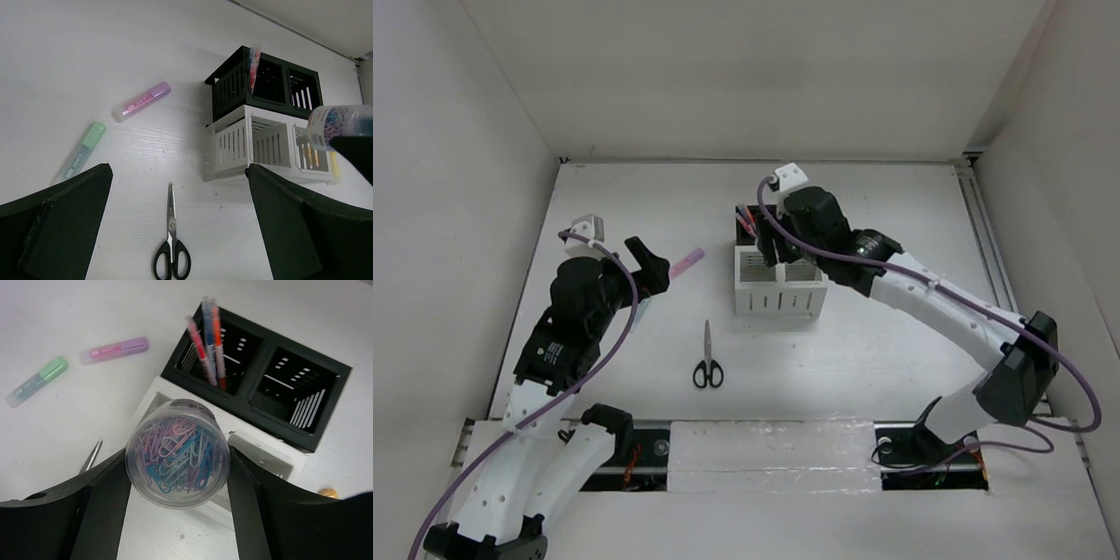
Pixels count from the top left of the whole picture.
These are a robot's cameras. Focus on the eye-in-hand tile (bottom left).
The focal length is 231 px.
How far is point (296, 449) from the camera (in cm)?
24.4
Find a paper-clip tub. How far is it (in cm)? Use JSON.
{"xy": [178, 435], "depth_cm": 12.4}
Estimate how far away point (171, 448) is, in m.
0.125
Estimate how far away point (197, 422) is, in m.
0.124
